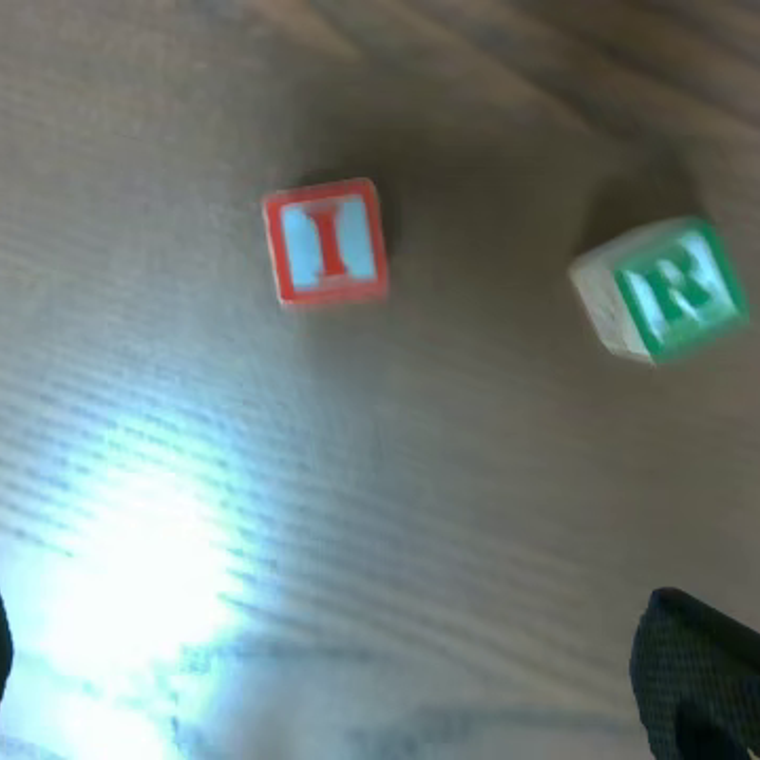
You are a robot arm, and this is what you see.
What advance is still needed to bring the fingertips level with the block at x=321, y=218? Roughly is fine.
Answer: 11 centimeters.
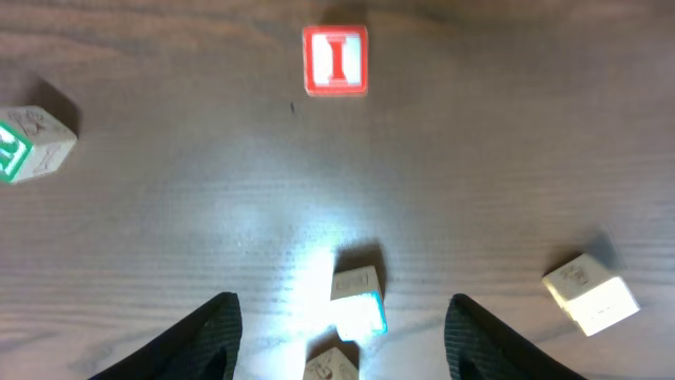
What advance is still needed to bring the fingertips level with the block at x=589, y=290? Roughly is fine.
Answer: 8 centimeters.
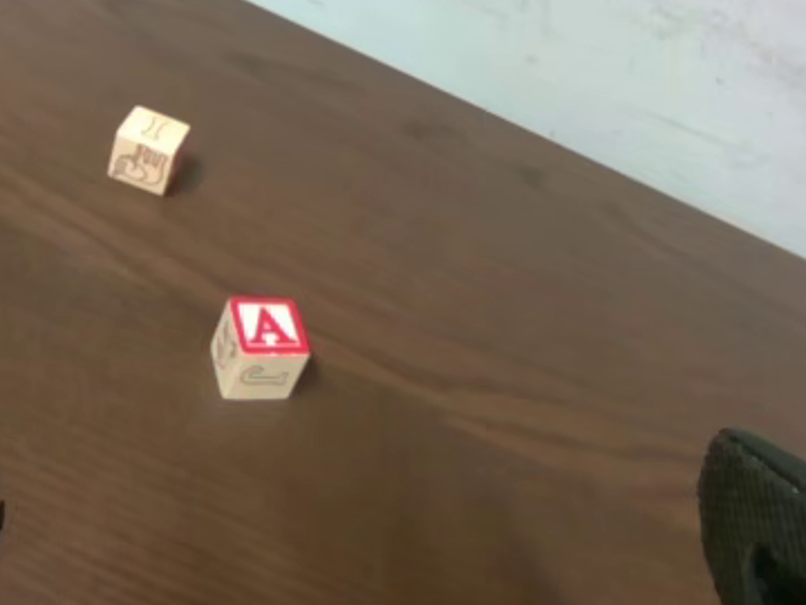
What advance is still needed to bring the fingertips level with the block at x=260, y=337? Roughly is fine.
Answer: 17 centimeters.
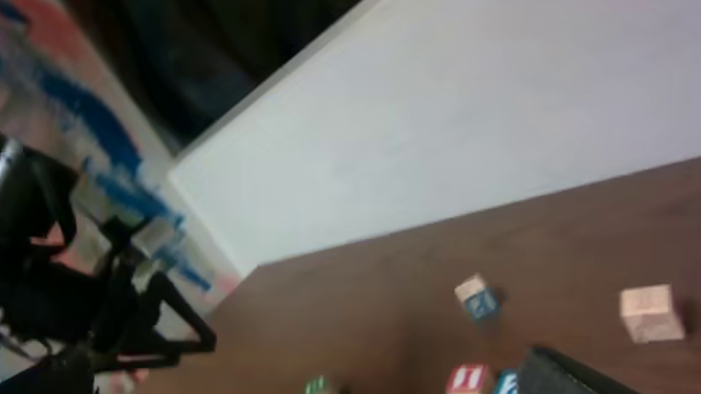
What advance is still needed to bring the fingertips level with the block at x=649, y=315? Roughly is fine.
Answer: 19 centimeters.
